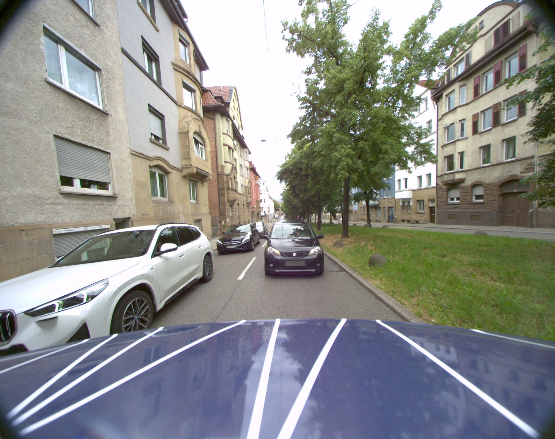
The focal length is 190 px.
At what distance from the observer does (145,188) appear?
31.3 ft

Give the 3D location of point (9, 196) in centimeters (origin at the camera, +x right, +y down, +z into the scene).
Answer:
(-658, -63, 477)

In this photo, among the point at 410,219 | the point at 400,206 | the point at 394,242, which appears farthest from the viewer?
the point at 400,206

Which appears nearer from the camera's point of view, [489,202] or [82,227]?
[82,227]

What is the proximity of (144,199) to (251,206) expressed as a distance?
35442mm

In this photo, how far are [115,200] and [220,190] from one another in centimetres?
1471

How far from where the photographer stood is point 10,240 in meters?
4.68

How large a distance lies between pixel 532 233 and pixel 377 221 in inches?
1045

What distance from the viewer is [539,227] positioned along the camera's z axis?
14.0 meters

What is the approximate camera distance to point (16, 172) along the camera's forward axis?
4.89 meters

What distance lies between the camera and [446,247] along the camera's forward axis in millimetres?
7409

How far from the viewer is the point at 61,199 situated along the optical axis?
19.3ft

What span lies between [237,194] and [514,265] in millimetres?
24037

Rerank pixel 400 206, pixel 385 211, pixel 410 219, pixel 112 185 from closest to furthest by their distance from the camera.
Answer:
1. pixel 112 185
2. pixel 410 219
3. pixel 400 206
4. pixel 385 211

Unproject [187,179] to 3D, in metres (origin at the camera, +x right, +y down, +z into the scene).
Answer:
(-6.43, -3.00, 13.83)

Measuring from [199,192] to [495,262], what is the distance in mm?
16347

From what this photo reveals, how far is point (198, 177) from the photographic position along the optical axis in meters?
15.4

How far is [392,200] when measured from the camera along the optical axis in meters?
32.8

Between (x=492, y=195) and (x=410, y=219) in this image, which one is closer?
(x=492, y=195)

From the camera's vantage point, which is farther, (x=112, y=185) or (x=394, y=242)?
(x=394, y=242)

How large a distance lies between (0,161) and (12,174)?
1.04 feet

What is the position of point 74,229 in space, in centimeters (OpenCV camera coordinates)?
(-642, 23, 612)

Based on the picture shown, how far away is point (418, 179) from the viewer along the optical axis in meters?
26.3
